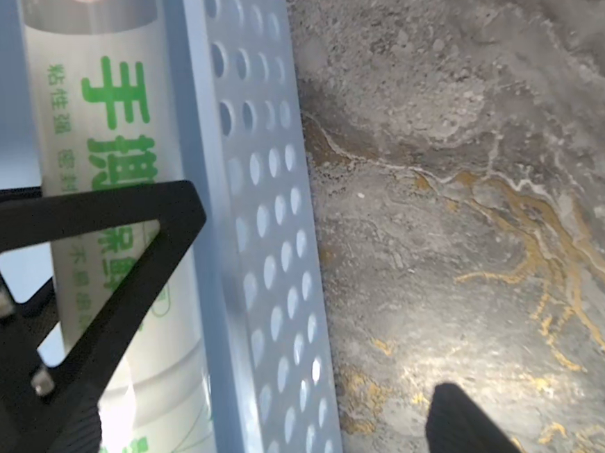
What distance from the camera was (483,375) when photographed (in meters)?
0.18

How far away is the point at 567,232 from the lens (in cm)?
16.4

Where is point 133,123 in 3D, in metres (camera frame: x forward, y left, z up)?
(0.126, 0.048, 0.027)

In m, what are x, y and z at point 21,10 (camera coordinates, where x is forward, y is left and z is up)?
(0.116, 0.077, 0.055)

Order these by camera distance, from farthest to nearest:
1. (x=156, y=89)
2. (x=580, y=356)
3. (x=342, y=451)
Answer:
(x=342, y=451) > (x=580, y=356) > (x=156, y=89)

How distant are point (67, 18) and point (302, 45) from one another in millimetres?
93

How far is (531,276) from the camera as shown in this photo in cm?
17.0

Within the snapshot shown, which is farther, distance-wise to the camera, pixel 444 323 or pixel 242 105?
pixel 444 323

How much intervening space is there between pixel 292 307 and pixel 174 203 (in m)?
0.06

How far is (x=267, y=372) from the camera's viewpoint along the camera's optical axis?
14.1 centimetres

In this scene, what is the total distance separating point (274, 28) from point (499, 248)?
10.8 cm

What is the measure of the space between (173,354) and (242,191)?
0.05m

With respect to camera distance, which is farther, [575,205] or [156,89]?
[575,205]

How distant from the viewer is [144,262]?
127 millimetres

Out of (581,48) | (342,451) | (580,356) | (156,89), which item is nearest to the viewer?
(156,89)

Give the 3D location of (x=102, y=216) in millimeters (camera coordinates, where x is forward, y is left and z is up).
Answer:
(121, 53, 3)

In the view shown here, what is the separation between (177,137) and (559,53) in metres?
0.13

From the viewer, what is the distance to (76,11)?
114 mm

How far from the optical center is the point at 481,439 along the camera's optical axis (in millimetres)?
85

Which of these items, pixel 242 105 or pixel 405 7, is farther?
pixel 405 7

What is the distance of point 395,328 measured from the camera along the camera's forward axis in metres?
0.19

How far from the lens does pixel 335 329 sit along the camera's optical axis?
20.1 cm

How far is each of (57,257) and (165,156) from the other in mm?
40
